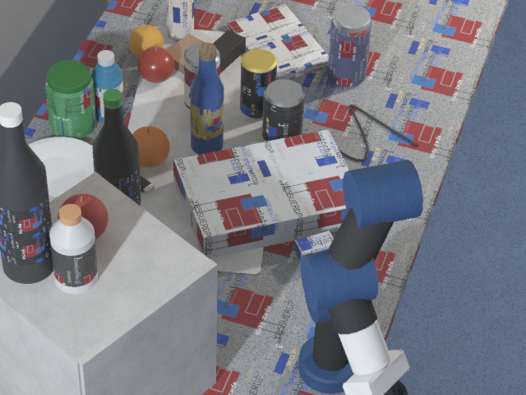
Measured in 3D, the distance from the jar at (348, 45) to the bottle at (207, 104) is 32 cm.
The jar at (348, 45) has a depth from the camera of 275 cm.
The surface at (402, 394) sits 202 cm from the camera.
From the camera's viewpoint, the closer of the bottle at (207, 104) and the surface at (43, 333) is the surface at (43, 333).
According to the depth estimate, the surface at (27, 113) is 318 cm from the camera.
